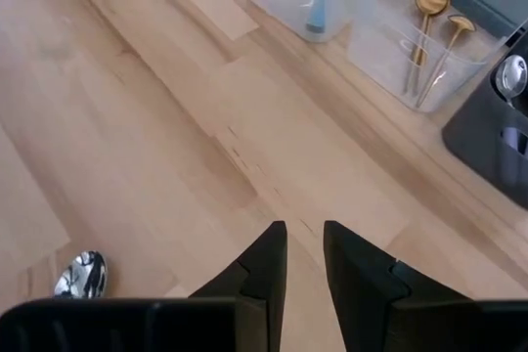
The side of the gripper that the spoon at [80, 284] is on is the left.
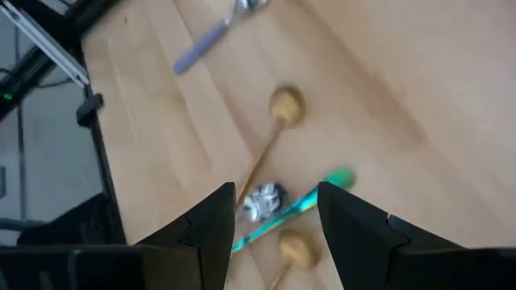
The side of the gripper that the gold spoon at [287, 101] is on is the right.
